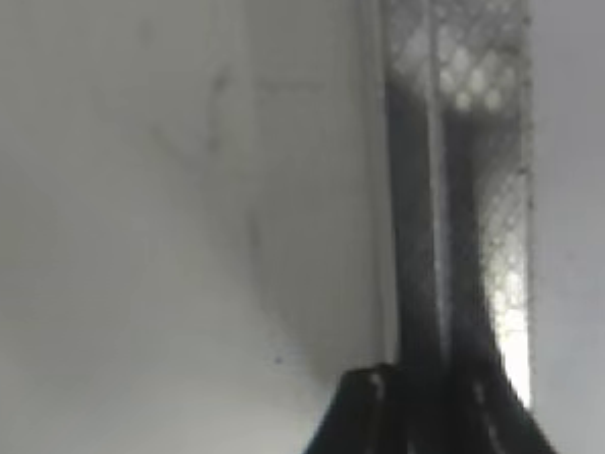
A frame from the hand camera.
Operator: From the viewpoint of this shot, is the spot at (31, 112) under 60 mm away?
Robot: Nope
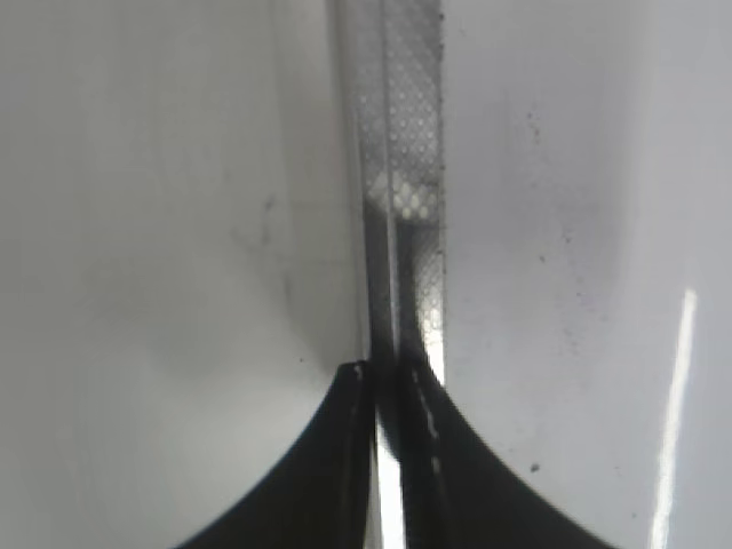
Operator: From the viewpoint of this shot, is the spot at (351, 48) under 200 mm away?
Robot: Yep
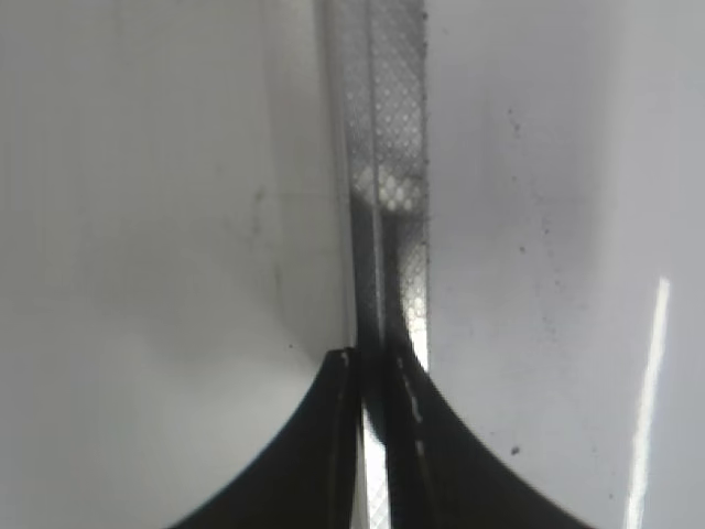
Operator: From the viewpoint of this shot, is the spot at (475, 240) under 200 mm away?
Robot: Yep
